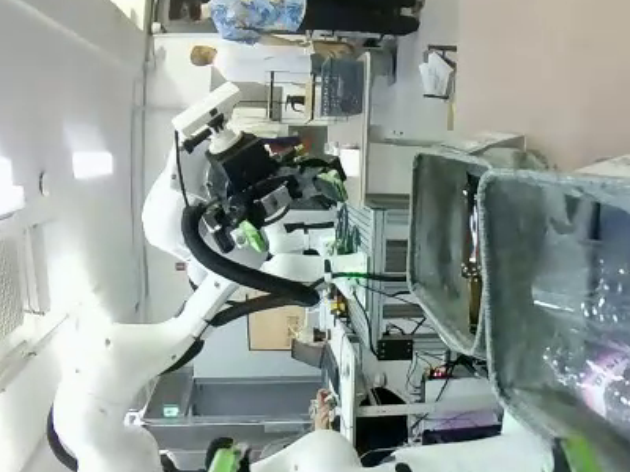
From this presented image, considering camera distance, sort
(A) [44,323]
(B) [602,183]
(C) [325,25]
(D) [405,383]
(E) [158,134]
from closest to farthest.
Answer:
(B) [602,183] < (D) [405,383] < (A) [44,323] < (C) [325,25] < (E) [158,134]

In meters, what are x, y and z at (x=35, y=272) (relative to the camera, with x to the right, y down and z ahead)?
(-1.738, 0.190, 3.225)

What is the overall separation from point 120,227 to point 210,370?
164.5 cm

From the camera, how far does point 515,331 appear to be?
507 millimetres

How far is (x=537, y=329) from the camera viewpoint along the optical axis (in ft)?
1.67

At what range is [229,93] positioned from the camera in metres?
0.58

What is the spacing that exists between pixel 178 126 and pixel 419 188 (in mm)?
394

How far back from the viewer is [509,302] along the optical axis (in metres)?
0.50

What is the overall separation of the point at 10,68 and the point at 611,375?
3345mm

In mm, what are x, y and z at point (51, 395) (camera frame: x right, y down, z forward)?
(-1734, 978, 3304)

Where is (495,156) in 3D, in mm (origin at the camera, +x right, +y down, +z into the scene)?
(200, -92, 609)

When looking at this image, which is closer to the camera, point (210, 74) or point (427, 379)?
point (427, 379)

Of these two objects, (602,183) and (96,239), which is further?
(96,239)

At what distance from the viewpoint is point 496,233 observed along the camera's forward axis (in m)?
0.50

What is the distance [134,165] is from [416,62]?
308.7 centimetres

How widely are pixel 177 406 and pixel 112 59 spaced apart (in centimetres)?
345.2

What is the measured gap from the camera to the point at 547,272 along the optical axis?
0.48m

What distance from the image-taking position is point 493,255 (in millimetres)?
498

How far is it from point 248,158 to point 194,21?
544.2 centimetres

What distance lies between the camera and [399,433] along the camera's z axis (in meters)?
2.38

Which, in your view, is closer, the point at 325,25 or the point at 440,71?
the point at 440,71

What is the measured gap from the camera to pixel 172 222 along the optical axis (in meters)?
0.68

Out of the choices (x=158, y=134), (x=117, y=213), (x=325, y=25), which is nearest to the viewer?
(x=325, y=25)
